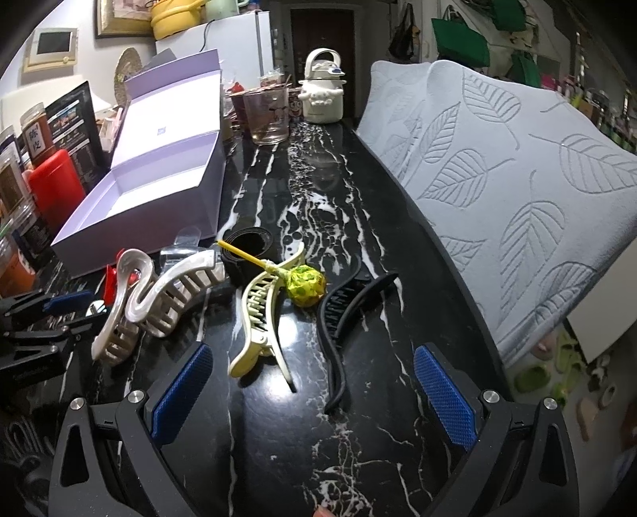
- By what amount is the spot at (102,267) deeper than the green lollipop @ (307,280)? I need it in m.
- 0.053 m
- By what amount is the white kettle @ (323,96) deeper than the spot at (306,250)? I need it in m.
- 0.226 m
- By what amount is the spot at (374,176) deeper than the spot at (378,342)? I need it in m.
- 0.158 m
- By what amount is the spot at (429,281) deeper than the spot at (177,352)? I need it in m.
- 0.034 m
- Distance of the black clip @ (342,314) from the lens? I need it in m.
- 0.147 m
- Could you estimate how far the spot at (375,289) is from the camera? I need it in m.
- 0.164 m
- Straight-line distance, the black clip @ (342,314) to the green lollipop @ (307,280)? I need it in m.
- 0.031 m
